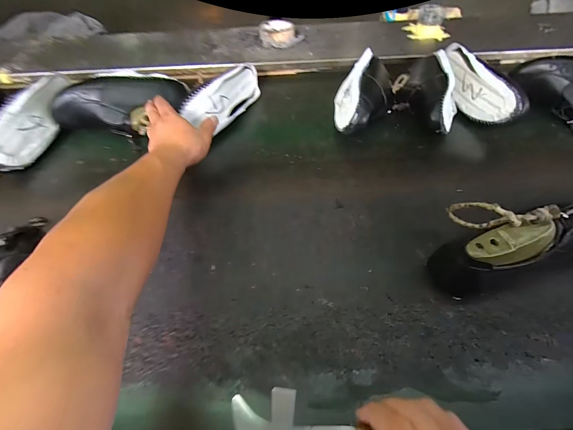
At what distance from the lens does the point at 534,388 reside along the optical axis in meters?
0.290

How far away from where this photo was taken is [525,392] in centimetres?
28.8

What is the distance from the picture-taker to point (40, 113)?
0.535 m

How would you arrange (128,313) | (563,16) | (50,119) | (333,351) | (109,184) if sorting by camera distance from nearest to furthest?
(128,313)
(109,184)
(333,351)
(50,119)
(563,16)

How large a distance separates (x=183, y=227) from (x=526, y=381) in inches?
17.47

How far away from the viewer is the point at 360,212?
42.9 cm

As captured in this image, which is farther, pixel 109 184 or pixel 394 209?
pixel 394 209

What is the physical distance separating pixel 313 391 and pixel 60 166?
562 millimetres

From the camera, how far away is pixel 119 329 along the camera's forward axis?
8.08 inches

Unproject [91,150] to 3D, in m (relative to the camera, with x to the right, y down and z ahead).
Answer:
(-0.369, -0.122, 0.538)

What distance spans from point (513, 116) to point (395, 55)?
300 millimetres

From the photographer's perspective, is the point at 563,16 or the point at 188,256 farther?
the point at 563,16

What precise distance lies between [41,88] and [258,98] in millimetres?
415

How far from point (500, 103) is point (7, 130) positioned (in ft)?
2.809

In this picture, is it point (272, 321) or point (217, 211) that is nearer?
point (272, 321)

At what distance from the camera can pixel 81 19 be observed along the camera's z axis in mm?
1150

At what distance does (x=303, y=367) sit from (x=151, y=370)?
16.1 centimetres

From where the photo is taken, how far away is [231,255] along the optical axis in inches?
15.36

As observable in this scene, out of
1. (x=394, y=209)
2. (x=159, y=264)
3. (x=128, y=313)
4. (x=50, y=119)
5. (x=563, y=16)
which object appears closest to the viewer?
(x=128, y=313)

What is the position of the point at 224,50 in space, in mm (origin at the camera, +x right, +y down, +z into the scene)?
(-151, -402, 698)

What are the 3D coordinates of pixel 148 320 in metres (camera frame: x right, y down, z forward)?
(-0.162, 0.124, 0.336)

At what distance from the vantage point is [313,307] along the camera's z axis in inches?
13.50

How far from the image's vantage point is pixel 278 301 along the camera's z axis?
349mm
